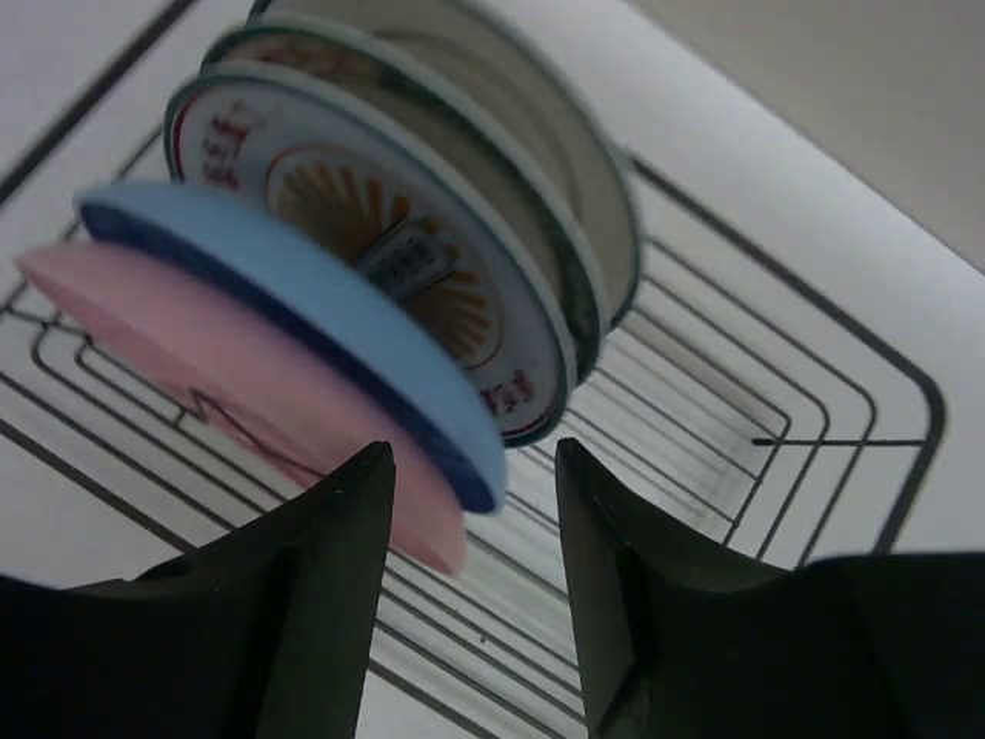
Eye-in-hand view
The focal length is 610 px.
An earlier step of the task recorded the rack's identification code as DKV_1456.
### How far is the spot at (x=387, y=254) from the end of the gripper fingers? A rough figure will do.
13 centimetres

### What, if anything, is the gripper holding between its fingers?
Nothing appears to be held.

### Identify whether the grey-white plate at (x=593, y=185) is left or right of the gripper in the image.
right

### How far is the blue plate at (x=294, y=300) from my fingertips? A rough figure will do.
6 centimetres

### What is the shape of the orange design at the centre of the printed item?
The orange design is round, with rays spreading outward like a sunburst.

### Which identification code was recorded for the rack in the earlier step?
The identification code recorded for the rack was DKV_1456.

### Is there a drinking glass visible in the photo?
No, there is not.

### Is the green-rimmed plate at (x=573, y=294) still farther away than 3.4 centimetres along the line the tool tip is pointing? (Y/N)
Y

